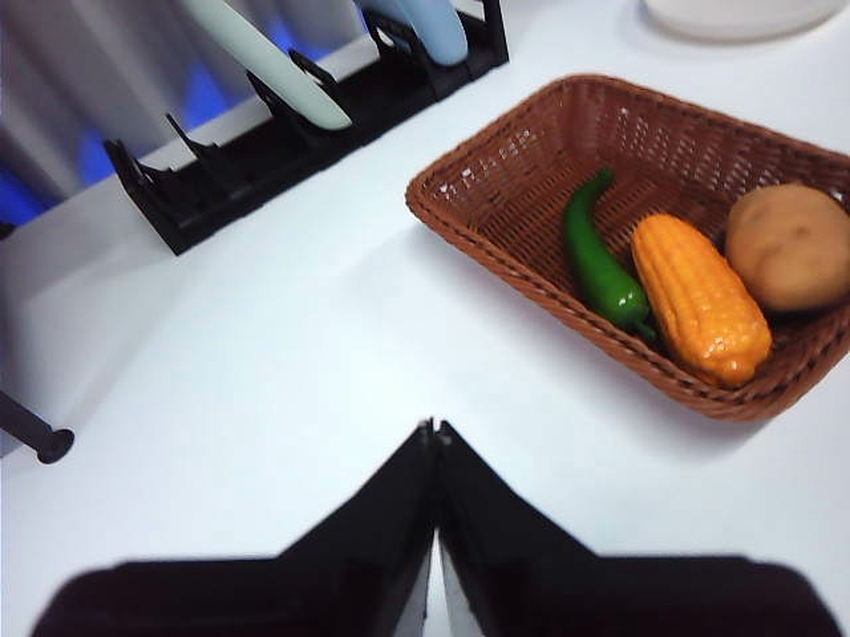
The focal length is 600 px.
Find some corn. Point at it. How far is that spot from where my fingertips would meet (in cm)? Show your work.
Where the fingertips would meet: at (435, 441), depth ≈ 13.3 cm
Corn: at (715, 331), depth ≈ 30.8 cm
Forward = object depth − fingertip depth = 30.8 − 13.3 = 17.5 cm
Right of the fingertips ≈ 14.2 cm
Down from the fingertips ≈ -2.1 cm
Straight-line distance = √(forward² + right² + down²) = √(17.5² + 14.2² + (-2.1)²) = 22.6 cm
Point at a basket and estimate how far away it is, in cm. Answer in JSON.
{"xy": [494, 195], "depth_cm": 47.9}
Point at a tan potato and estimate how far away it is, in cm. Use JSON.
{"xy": [789, 228], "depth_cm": 32.0}
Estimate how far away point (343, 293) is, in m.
0.482
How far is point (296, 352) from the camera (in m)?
0.455
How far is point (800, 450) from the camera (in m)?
0.318
